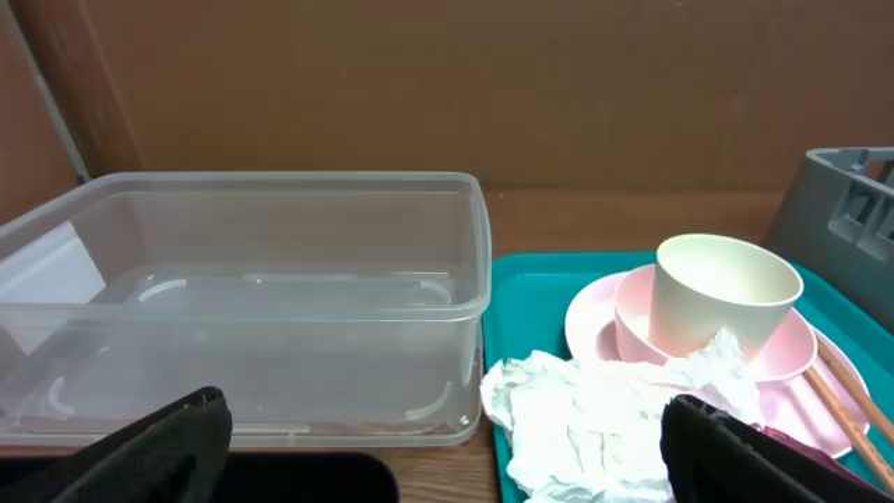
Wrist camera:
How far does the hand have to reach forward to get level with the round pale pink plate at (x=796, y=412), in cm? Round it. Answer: 14 centimeters.
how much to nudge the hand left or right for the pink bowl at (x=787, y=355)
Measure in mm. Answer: Right: 217 millimeters.
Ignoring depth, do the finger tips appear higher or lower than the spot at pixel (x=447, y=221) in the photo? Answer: Lower.
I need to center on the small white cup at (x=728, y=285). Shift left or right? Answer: Right.
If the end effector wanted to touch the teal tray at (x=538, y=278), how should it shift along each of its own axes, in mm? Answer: Right: 84 millimeters, down: 136 millimeters and forward: 299 millimeters.
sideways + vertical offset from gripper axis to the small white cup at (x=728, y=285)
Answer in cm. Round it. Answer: Right: 18 centimeters and down: 8 centimeters.
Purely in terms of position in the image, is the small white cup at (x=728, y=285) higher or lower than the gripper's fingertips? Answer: Higher.
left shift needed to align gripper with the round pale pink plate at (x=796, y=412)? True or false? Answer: False.
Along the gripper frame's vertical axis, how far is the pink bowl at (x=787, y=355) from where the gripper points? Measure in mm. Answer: Down: 113 millimeters.
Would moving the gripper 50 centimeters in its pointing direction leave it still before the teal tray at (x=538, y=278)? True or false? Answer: False.
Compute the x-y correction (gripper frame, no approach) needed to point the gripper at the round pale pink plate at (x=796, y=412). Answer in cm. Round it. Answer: Right: 22 centimeters and down: 14 centimeters.
